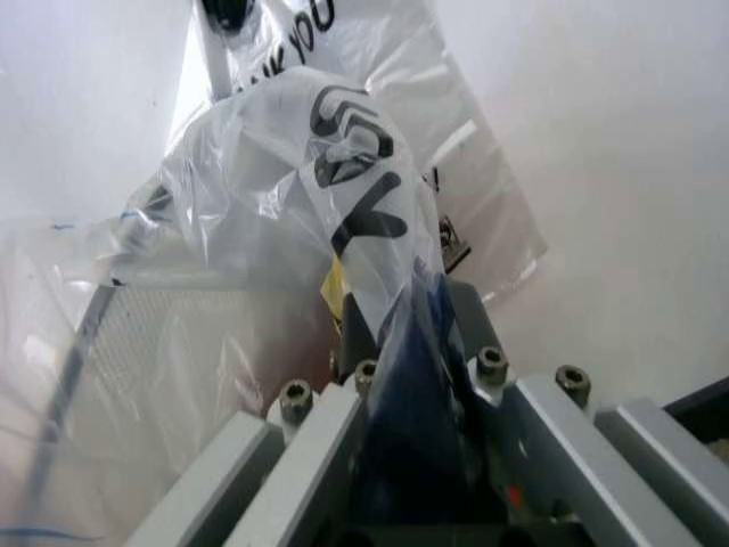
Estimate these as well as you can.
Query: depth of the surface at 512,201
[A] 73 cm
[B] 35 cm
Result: [B]
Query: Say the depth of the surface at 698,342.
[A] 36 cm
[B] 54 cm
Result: [A]
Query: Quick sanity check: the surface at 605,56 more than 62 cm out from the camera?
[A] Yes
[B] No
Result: [B]
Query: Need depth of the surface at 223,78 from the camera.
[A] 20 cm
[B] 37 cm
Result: [B]
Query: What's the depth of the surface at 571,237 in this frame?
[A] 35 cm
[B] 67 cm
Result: [A]
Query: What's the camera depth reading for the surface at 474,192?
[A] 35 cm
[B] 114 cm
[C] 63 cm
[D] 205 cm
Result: [A]
